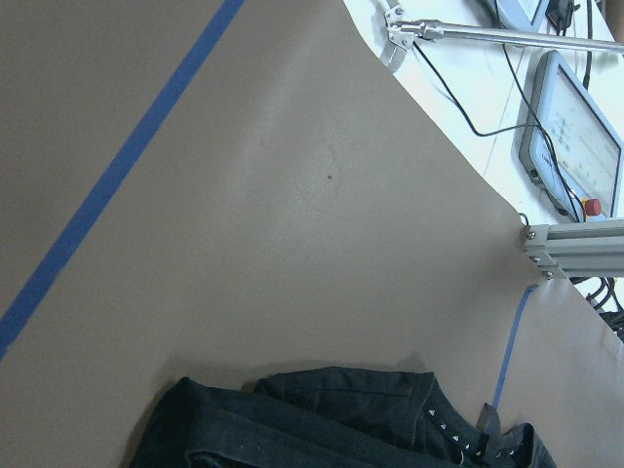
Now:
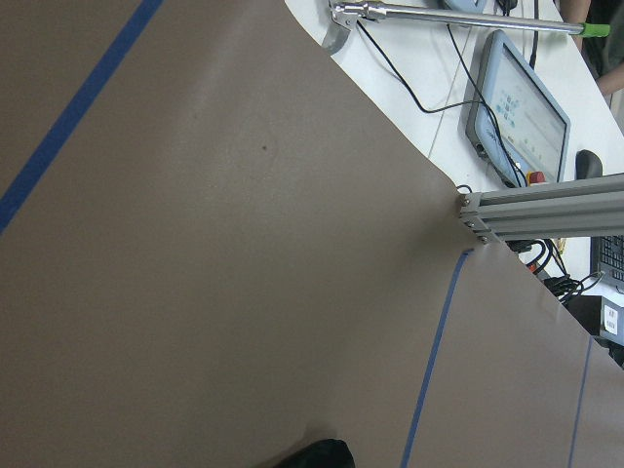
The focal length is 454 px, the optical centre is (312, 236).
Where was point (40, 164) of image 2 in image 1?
[101, 196]
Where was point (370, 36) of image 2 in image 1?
[424, 56]
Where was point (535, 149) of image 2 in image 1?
[590, 175]
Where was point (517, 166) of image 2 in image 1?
[573, 193]
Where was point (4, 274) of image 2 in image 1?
[59, 318]
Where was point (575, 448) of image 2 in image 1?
out of view
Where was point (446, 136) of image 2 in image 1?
[499, 160]
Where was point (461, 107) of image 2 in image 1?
[515, 130]
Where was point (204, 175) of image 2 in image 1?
[268, 208]
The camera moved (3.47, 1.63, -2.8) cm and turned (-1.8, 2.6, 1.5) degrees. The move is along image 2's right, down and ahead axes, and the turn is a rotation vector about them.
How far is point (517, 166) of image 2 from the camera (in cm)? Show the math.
In image 1: (573, 193)
Lens distortion: small
With the camera's turn undone = (573, 193) rotated by (1.8, -2.6, -1.5) degrees = (546, 173)
Disparity in x = 546 - 517 = 29 px
Pixels from centre = 546 - 312 = 234 px
Depth = (focal length · move right - pixels from centre · move ahead) / disparity = (454 · 3.47 - 234 · (-2.8)) / 29 = (1575.38 - (-655.2)) / 29 = 2230.58 / 29 = 76.9 cm
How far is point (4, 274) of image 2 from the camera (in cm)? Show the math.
In image 1: (59, 318)
Lens distortion: small
With the camera's turn undone = (59, 318) rotated by (1.8, -2.6, -1.5) degrees = (35, 312)
Disparity in y = 312 - 274 = 38 px
Pixels from centre = 312 - 236 = 76 px
Depth = (focal length · move down - pixels from centre · move ahead) / disparity = (454 · 1.63 - 76 · (-2.8)) / 38 = (740.02 - (-212.8)) / 38 = 952.82 / 38 = 25.1 cm
